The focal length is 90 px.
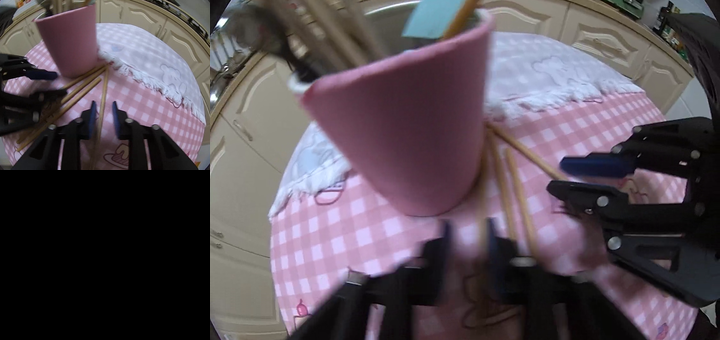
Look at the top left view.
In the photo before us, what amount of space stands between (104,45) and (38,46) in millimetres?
198

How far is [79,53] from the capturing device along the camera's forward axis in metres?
0.10

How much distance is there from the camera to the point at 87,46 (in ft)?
0.34

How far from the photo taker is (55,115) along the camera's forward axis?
11.5 cm

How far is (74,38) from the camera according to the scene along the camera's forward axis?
82 mm

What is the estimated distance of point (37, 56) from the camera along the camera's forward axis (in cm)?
17.0

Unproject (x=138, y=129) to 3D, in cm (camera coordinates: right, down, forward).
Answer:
(2.9, 3.9, 6.6)

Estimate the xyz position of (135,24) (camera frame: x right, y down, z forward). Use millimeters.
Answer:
(263, -508, 585)

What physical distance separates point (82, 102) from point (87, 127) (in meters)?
0.06

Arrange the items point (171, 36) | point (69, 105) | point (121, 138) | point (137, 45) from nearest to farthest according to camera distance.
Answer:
1. point (121, 138)
2. point (69, 105)
3. point (137, 45)
4. point (171, 36)

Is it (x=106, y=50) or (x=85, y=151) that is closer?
(x=85, y=151)

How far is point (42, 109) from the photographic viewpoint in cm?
11.7

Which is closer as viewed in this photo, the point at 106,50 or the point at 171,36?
the point at 106,50

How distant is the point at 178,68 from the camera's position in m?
0.17

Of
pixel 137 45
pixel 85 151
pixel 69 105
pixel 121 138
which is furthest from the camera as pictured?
pixel 137 45

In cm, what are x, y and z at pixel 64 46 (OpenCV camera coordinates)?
(-4.7, -4.3, 8.6)

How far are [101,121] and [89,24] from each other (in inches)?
4.84

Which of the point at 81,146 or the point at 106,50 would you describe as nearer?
the point at 81,146

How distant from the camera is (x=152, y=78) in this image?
14.6 cm

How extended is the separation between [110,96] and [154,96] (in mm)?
78

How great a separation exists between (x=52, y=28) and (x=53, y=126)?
93 millimetres

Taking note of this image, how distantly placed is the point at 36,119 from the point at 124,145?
11.5 cm

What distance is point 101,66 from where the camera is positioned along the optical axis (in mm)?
157
